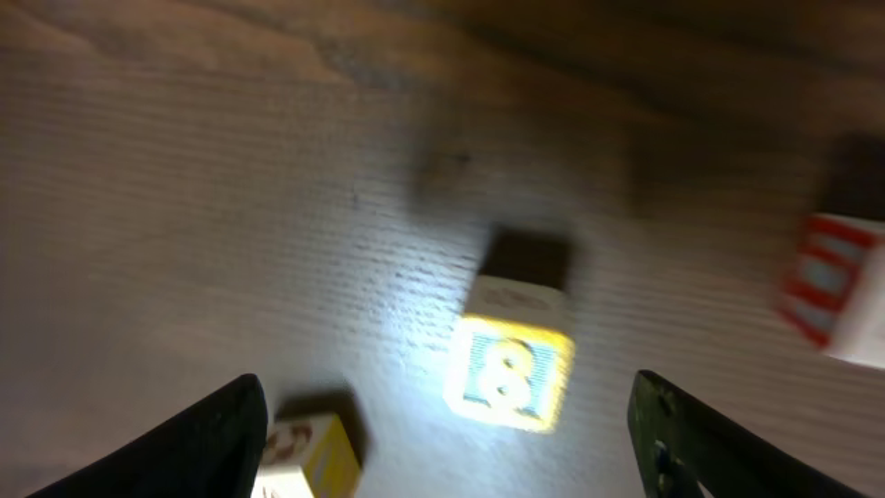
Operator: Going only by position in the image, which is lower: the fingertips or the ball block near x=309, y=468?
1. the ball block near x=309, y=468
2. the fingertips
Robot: 1
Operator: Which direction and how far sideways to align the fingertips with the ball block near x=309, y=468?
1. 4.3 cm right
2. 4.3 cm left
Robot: 2
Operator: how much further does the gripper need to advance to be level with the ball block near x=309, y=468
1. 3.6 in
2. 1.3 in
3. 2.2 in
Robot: 2
